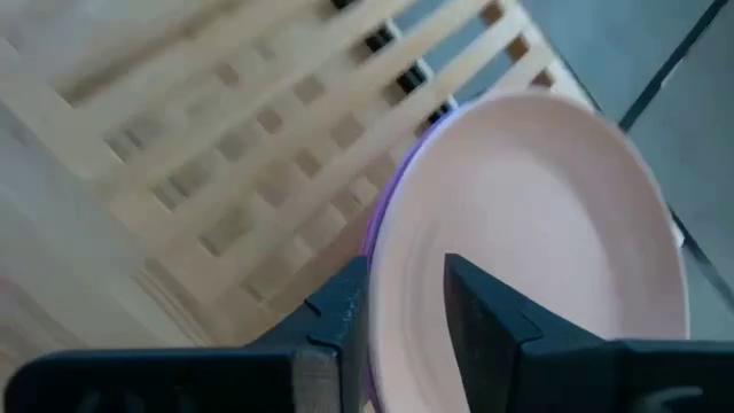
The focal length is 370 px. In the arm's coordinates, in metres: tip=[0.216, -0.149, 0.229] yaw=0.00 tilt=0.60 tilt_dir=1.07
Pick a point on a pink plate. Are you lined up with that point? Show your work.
Pink plate: at (526, 240)
Going straight down, the gripper lands at: (347, 269)
Error right in the picture ~ 0.087 m
Error up in the picture ~ 0.014 m
Picture right, in the arm's axes = (cos(yaw), sin(yaw)) = (cos(0.00), sin(0.00)) = (1.000, 0.000)
Picture up, in the arm's axes = (-sin(yaw), cos(yaw)) = (0.000, 1.000)
Move = error right * picture right + error up * picture up = 0.087 * (1.000, 0.000) + 0.014 * (0.000, 1.000) = (0.087, 0.014) m
Target = tip + move = (0.216, -0.149) + (0.087, 0.014) = (0.303, -0.135) m
Distance to move = sqrt(0.087**2 + 0.014**2) = 0.088 m
Lined up (within 0.02 m)? 0.088 >= 0.02, so no
